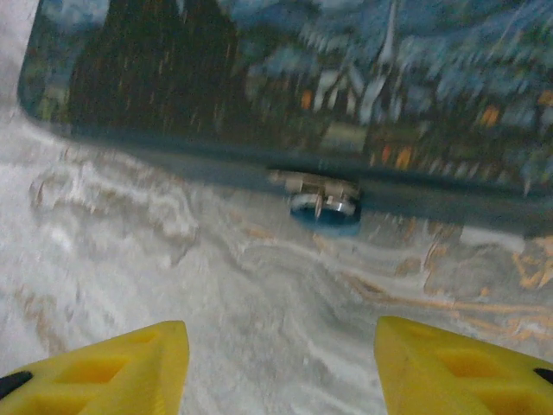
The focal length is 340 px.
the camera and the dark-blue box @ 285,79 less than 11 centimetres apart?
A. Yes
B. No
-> A
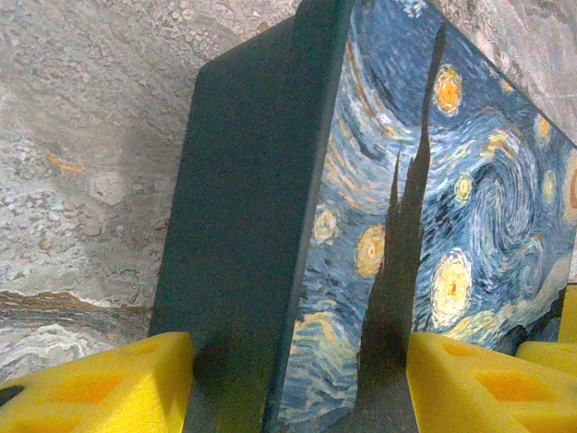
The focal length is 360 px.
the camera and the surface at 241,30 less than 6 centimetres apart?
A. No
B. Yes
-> A
